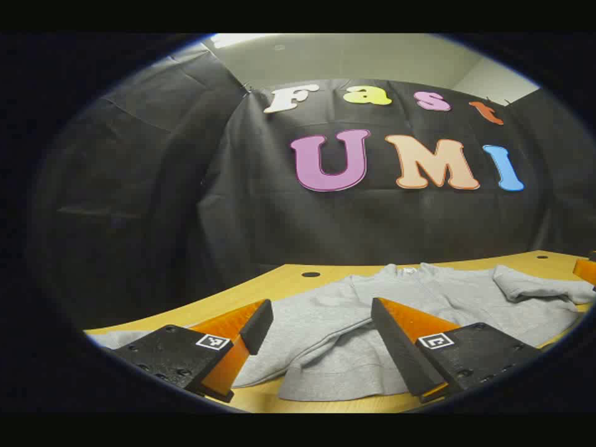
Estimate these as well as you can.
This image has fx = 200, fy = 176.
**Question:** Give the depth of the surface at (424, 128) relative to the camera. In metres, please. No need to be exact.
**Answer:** 0.63 metres

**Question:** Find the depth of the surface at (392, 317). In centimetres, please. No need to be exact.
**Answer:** 10 centimetres

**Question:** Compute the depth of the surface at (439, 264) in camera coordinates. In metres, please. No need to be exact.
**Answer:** 0.56 metres

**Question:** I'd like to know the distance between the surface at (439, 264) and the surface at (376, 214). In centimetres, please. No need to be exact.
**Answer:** 33 centimetres

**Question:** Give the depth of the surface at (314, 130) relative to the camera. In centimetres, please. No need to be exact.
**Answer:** 78 centimetres

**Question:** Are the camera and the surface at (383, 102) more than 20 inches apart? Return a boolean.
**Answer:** True

